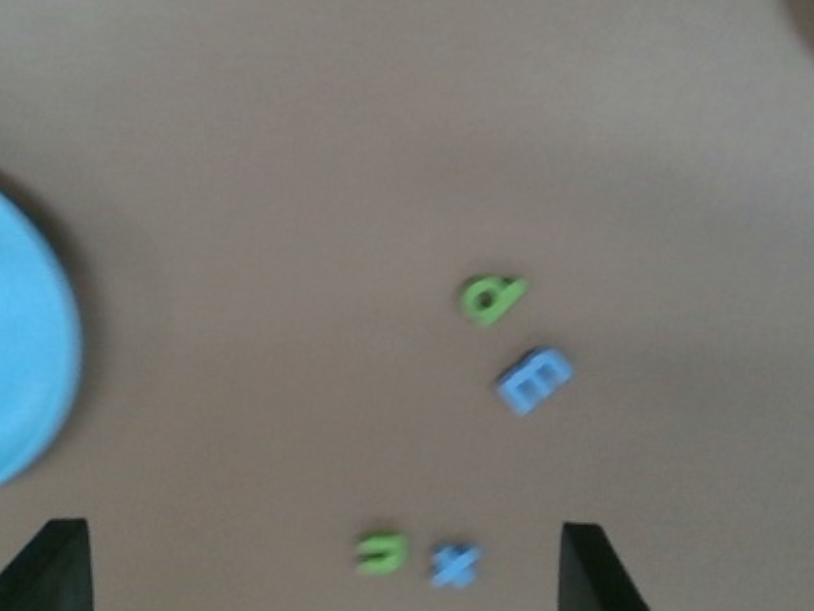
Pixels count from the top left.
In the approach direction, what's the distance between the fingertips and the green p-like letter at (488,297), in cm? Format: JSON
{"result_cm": 28.8}
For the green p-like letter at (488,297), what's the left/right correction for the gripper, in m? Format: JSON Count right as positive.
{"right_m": 0.074}
